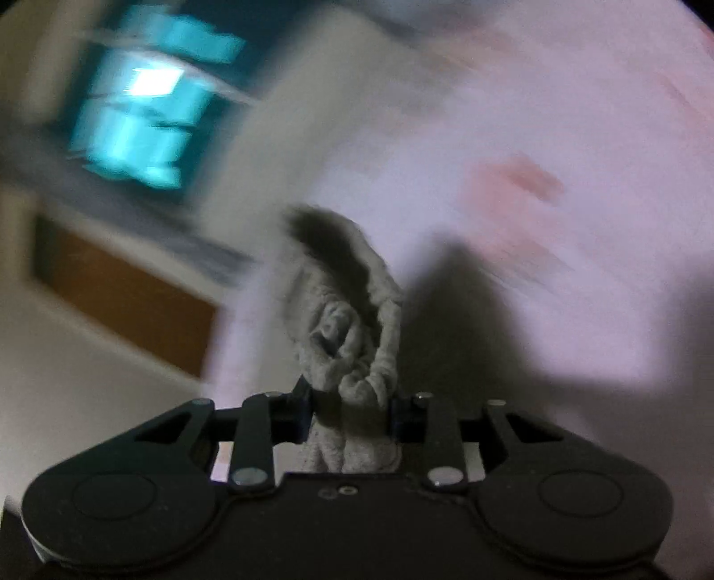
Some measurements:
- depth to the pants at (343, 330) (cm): 13.2
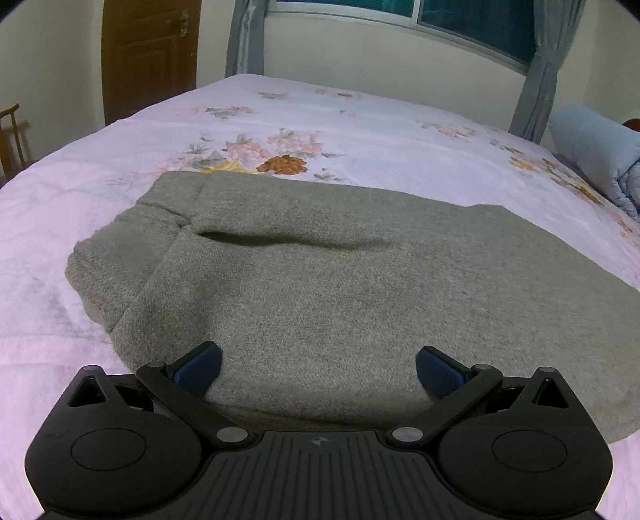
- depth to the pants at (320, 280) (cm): 16.5
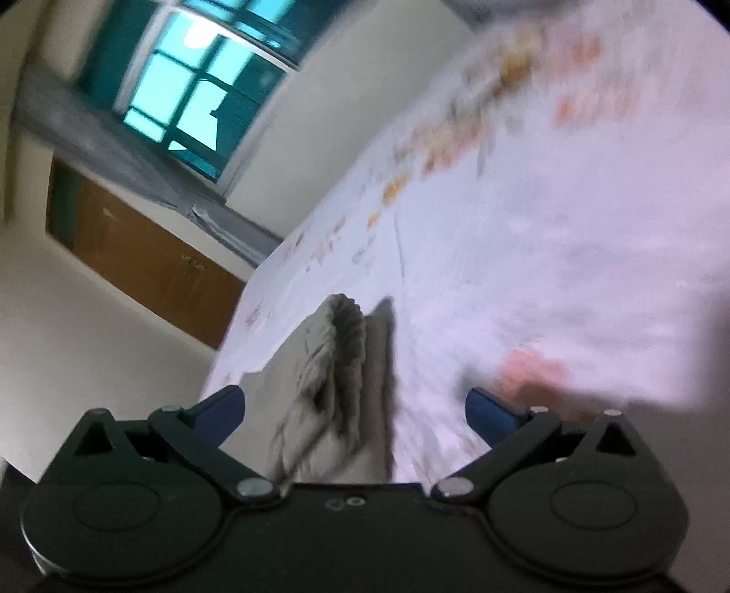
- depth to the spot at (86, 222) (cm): 182.7
